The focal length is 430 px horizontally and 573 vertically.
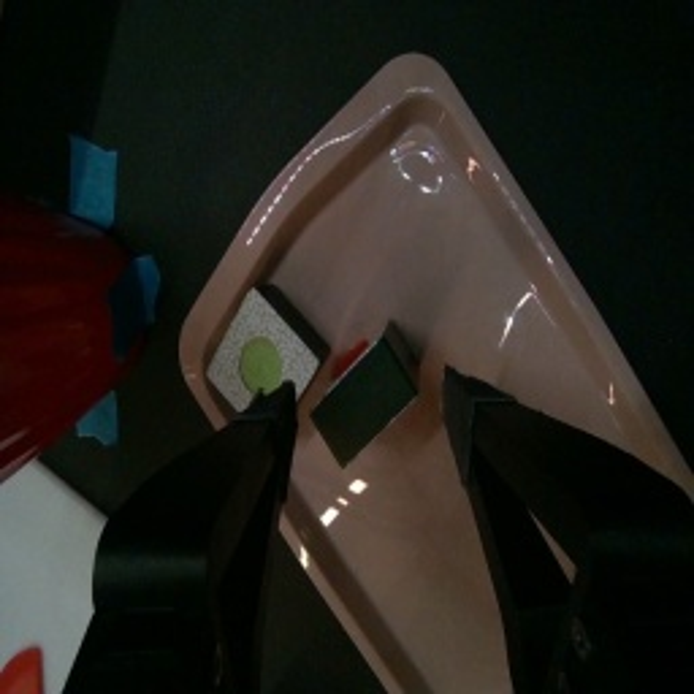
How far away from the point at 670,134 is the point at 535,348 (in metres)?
0.08

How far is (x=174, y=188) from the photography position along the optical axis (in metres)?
0.20

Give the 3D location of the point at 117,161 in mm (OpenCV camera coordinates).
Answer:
(-111, -67, 202)

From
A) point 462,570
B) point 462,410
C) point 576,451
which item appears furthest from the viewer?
point 462,570

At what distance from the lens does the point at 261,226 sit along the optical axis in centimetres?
18.9

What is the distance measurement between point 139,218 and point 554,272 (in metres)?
0.19

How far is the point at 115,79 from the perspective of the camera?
0.20 metres

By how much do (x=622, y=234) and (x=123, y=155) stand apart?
0.22 metres

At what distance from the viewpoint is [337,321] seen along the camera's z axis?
7.64 inches

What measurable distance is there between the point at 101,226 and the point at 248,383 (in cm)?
9.9

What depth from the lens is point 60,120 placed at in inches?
8.02

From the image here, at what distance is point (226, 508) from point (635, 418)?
0.544 ft

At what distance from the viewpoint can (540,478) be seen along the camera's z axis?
8.5 cm

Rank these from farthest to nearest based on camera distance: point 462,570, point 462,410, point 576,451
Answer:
point 462,570
point 462,410
point 576,451

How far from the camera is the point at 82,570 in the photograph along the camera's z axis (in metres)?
0.23

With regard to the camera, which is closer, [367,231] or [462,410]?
[462,410]

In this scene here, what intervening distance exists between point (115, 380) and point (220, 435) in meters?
0.12

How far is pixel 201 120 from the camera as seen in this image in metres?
0.19

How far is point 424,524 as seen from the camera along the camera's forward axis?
201 millimetres

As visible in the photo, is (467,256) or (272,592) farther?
(272,592)

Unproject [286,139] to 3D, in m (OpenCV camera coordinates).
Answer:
(-0.028, -0.070, 0.188)

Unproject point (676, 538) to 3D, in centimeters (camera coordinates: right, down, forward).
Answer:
(5.5, 2.4, 7.1)

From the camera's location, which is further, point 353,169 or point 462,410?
point 353,169
